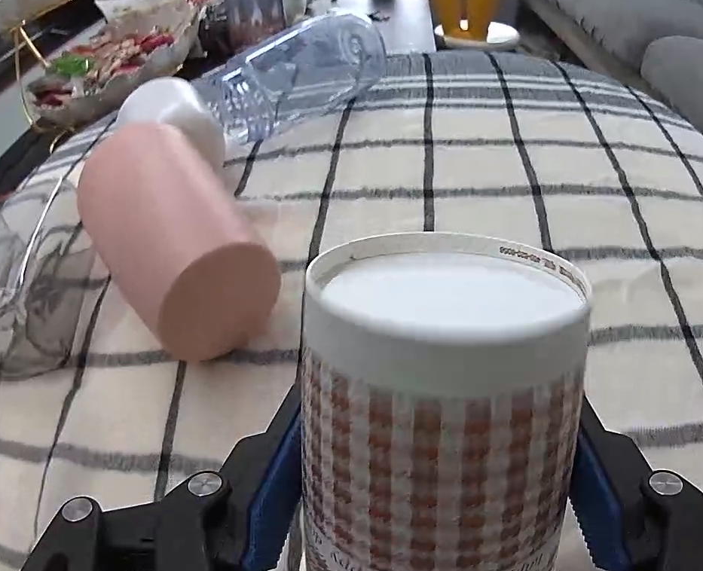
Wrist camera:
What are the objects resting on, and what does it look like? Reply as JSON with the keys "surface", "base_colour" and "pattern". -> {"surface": "cloth", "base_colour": "cream", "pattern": "dark crossing lines forming large checks"}
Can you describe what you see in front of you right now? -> My gripper is holding a cup-like container with a brown and white checked pattern and a white rim, above a cream cloth with dark crossing lines. A pink cylinder and a clear bottle with a white cap lie on the cloth, with a clear, see-through object at the left edge. Farther back there is a dish with red and green bits in it, something orange on a white base, and grey upholstered seating.
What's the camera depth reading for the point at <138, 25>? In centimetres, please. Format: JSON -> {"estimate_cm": 63.9}
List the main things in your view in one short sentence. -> I can see a checked paper cup, a pink cylinder, a clear bottle with a white cap, a clear object at the left, a dish with red and green contents, an orange item and a grey seat.
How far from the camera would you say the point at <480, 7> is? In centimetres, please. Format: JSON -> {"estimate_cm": 105.3}
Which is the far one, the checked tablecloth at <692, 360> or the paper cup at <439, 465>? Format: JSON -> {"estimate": "checked tablecloth"}
